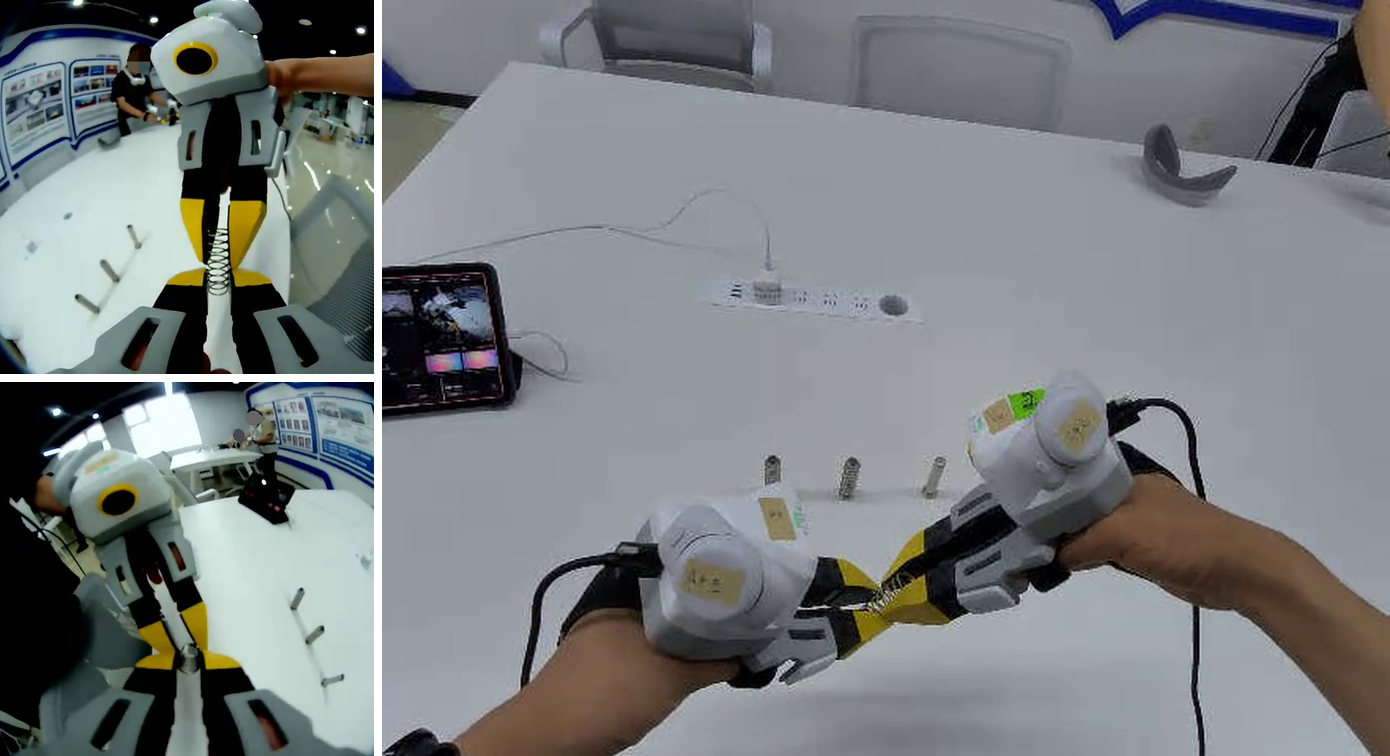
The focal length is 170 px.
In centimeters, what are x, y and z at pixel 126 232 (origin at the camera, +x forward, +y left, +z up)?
(35.6, 14.2, -10.3)

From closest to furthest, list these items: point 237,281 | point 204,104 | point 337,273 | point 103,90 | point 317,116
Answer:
point 237,281 < point 204,104 < point 337,273 < point 103,90 < point 317,116

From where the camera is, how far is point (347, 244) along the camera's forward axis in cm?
17.0

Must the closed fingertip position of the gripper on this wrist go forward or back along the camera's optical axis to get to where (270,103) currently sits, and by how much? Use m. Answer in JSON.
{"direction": "back", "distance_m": 0.020}

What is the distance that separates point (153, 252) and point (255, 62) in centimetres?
32.5

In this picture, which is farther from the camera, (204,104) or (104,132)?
(104,132)

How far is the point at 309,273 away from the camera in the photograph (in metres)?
0.211

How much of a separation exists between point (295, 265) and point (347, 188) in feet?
0.605

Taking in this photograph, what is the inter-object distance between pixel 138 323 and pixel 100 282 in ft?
0.894

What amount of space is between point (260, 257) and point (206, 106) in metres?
0.271

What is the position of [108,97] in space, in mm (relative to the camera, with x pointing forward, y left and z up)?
(2072, 1260, 1361)

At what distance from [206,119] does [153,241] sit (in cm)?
28.1

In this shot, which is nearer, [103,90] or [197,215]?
[197,215]

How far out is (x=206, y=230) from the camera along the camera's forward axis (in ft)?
0.358

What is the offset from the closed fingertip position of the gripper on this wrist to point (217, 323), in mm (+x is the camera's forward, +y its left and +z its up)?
(63, -13, -134)

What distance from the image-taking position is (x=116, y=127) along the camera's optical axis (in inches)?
95.05

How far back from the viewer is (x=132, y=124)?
139.8cm

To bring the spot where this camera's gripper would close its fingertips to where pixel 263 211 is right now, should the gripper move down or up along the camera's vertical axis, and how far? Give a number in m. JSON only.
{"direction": "up", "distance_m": 0.046}

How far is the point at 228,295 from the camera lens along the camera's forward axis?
0.212m

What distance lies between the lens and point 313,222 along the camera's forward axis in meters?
0.267

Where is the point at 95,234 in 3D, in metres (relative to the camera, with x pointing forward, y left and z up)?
(0.351, 0.230, -0.113)

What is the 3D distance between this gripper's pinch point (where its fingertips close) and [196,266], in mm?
176

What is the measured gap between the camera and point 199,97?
115mm

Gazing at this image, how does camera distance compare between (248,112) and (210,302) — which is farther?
(210,302)

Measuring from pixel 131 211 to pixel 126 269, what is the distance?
0.179 m

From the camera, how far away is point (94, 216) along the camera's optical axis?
0.414m

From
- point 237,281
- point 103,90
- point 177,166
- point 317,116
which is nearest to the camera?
point 237,281
